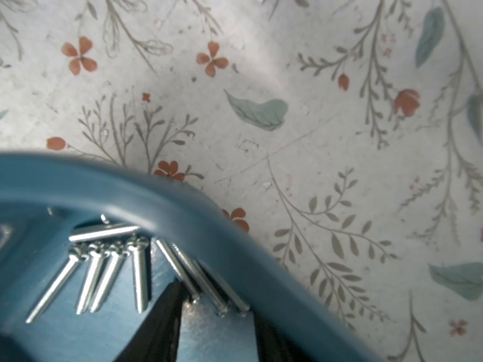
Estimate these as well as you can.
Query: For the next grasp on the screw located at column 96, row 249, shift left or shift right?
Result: left
